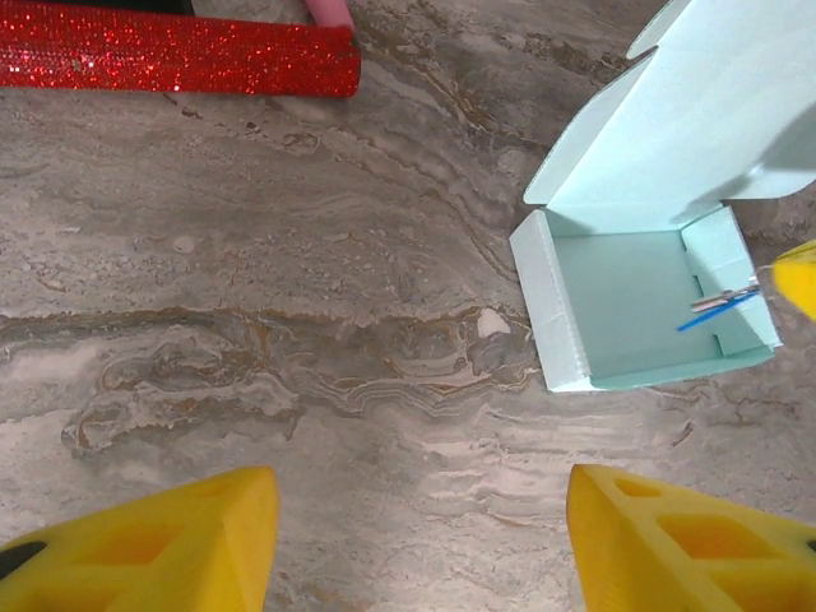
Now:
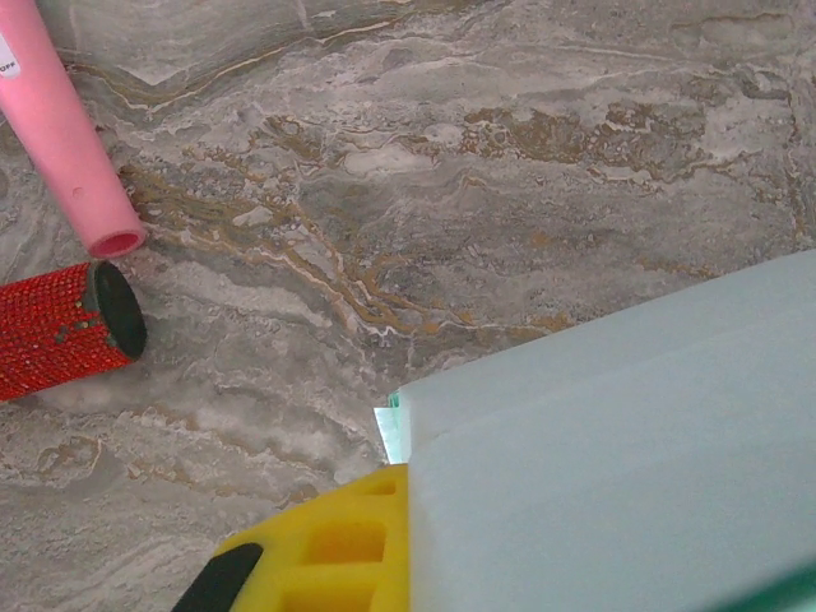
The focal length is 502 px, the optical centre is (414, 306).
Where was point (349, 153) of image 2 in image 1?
[463, 32]
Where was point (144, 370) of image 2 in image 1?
[345, 109]
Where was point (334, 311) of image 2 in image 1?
[452, 110]
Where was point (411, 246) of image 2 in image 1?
[494, 90]
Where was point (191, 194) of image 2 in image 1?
[373, 26]
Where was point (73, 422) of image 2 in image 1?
[303, 124]
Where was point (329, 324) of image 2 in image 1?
[449, 115]
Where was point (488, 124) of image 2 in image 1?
[540, 41]
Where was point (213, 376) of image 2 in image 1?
[383, 123]
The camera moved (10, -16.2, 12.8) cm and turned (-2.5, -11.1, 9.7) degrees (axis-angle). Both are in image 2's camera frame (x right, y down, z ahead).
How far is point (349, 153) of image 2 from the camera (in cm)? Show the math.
Same point in image 1: (463, 32)
Lens distortion: small
With the camera's turn undone = (463, 32) rotated by (2.5, 11.1, -9.7) degrees = (514, -19)
Disparity in y = -19 - 153 = -172 px
Pixels from centre = -19 - 306 = -325 px
Depth = (focal length · move down - pixels from centre · move ahead) / disparity = (502 · (-16.2) - (-325) · 12.8) / (-172) = (-8132.4 - (-4160)) / (-172) = -3972.4 / (-172) = 23.1 cm
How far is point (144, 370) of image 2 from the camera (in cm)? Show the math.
Same point in image 1: (345, 109)
Lens distortion: small
With the camera's turn undone = (345, 109) rotated by (2.5, 11.1, -9.7) degrees = (408, 93)
Disparity in y = 93 - 370 = -277 px
Pixels from centre = 93 - 306 = -213 px
Depth = (focal length · move down - pixels from centre · move ahead) / disparity = (502 · (-16.2) - (-213) · 12.8) / (-277) = (-8132.4 - (-2726.4)) / (-277) = -5406 / (-277) = 19.5 cm
